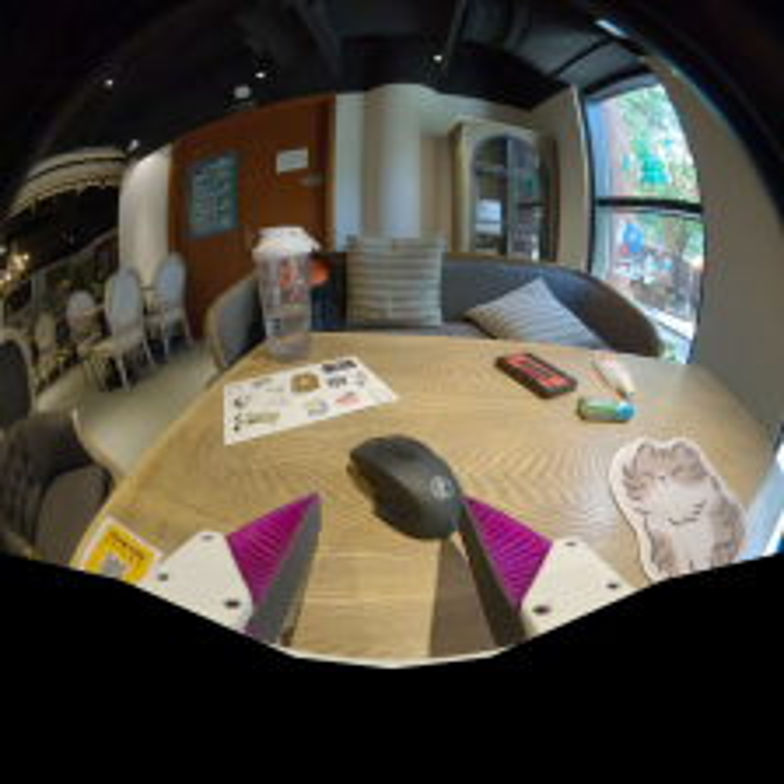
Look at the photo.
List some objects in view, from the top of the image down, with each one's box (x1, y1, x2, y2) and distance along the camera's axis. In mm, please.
1. wooden glass cabinet: [452, 119, 556, 262], 1769 mm
2. clear plastic cup: [252, 228, 318, 360], 403 mm
3. striped pillow: [346, 234, 444, 326], 1289 mm
4. white chair: [147, 252, 192, 360], 2312 mm
5. gray sofa: [206, 252, 658, 371], 1133 mm
6. striped pillow: [466, 280, 606, 350], 1182 mm
7. white small tube: [595, 350, 634, 396], 445 mm
8. black and red box: [497, 354, 578, 399], 427 mm
9. white sticker sheet: [224, 357, 399, 444], 385 mm
10. green battery: [578, 396, 634, 424], 330 mm
11. black computer mouse: [350, 434, 462, 539], 215 mm

